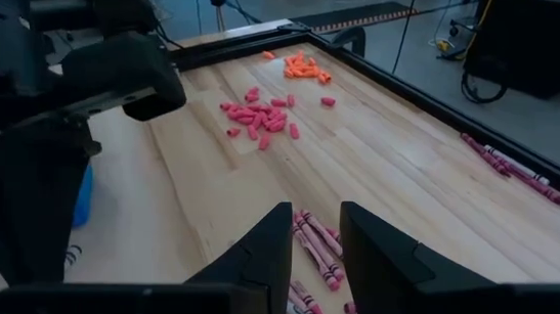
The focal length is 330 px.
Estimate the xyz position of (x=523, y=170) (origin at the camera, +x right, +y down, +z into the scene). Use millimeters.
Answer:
(294, 16, 392)

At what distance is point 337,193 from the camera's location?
386mm

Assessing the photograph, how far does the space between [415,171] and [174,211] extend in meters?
0.29

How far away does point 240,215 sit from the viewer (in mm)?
368

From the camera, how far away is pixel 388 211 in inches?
14.24

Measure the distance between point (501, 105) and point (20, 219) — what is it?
7.792ft

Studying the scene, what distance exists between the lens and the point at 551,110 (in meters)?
1.92

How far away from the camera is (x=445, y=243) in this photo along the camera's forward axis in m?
0.33

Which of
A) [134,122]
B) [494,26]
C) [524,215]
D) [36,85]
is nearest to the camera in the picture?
[36,85]

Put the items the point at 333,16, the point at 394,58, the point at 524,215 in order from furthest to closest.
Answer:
the point at 333,16 > the point at 394,58 > the point at 524,215

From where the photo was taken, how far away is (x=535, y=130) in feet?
5.83

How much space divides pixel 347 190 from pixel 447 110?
219 millimetres

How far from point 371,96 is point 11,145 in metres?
0.50

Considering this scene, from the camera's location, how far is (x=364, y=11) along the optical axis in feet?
11.25

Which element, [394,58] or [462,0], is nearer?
[394,58]

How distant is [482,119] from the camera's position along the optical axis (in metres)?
1.88

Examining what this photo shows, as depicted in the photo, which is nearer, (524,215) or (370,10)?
(524,215)

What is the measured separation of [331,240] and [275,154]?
0.518ft

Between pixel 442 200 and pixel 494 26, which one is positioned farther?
pixel 494 26

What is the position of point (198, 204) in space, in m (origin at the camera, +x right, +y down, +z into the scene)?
(-0.094, 0.054, 0.384)

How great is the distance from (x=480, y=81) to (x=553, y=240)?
224.2 centimetres

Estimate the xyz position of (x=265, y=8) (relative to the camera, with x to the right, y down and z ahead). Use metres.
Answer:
(-0.156, -1.633, 3.647)

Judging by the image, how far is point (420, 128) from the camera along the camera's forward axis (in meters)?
0.48
